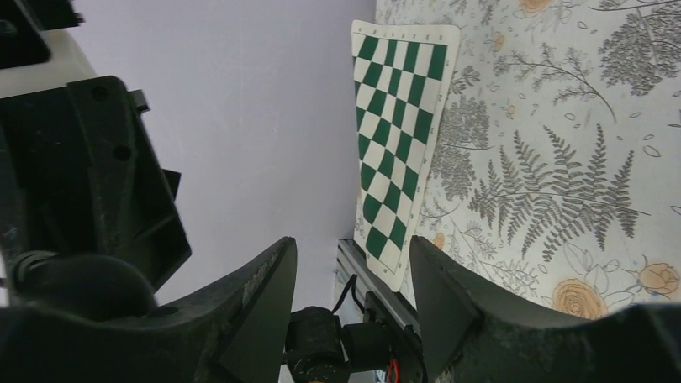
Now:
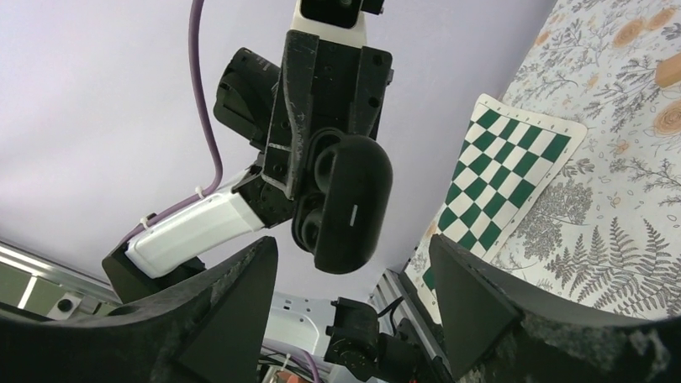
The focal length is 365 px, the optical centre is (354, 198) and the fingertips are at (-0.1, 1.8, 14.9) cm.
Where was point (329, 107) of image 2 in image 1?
[75, 179]
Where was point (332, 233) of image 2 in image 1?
out of view
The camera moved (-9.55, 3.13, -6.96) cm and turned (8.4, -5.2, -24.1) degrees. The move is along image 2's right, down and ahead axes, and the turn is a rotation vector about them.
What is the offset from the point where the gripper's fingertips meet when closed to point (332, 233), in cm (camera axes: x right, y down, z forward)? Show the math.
Match in image 1: out of view, so can't triangulate
Depth ≈ 16.2 cm
Right of the camera = (x − centre x) × depth ÷ focal length = (332 − 354) × 16.2 ÷ 365 = -1.0 cm
Down from the camera = (y − centre y) × depth ÷ focal length = (233 − 198) × 16.2 ÷ 365 = 1.6 cm
From the fingertips = (right, down, depth) − fingertips = (-1.0, 1.6, 16.2) − (-0.1, 1.8, 14.9) = (-0.9, -0.2, 1.3) cm
Would the fingertips close on that exact spot? maybe
